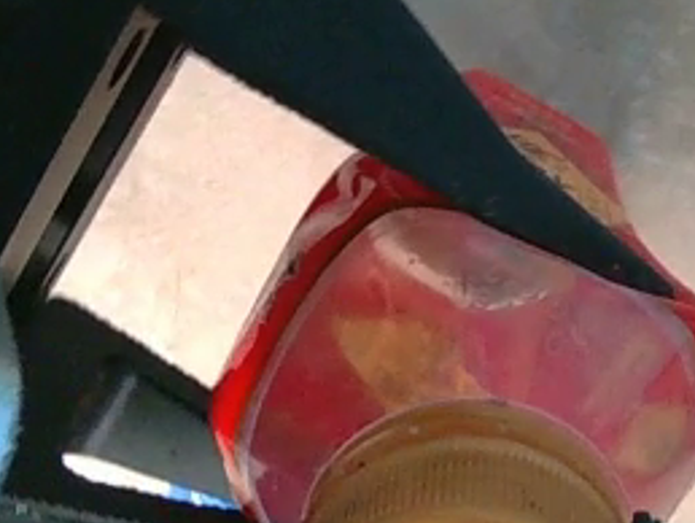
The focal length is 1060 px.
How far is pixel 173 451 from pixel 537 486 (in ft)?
0.305

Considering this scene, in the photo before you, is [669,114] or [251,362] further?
[669,114]

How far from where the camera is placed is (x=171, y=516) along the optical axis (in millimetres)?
134

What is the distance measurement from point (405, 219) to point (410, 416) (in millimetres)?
34

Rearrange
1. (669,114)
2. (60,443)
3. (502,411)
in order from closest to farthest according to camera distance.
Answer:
(502,411) < (60,443) < (669,114)

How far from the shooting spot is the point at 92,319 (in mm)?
164

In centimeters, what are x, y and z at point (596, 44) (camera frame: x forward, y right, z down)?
(29.7, 7.2, -6.2)

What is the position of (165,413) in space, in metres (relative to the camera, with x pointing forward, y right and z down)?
(0.164, -0.027, 0.023)

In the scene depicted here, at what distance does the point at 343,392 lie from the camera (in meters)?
0.126

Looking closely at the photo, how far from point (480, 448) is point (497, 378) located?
0.113 ft

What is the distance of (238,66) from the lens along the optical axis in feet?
0.341

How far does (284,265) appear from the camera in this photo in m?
0.139

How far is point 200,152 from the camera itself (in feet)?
1.010

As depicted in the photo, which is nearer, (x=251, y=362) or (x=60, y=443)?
(x=251, y=362)

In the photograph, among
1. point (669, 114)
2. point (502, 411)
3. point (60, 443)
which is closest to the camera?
point (502, 411)

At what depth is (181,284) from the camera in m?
0.308

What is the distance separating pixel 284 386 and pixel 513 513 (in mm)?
52

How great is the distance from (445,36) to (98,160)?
6.50 inches

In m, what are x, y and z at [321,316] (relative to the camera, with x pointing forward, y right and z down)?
(0.127, -0.003, 0.006)

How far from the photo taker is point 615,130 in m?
0.296

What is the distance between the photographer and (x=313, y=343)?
5.00 inches

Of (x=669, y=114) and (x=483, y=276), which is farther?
(x=669, y=114)
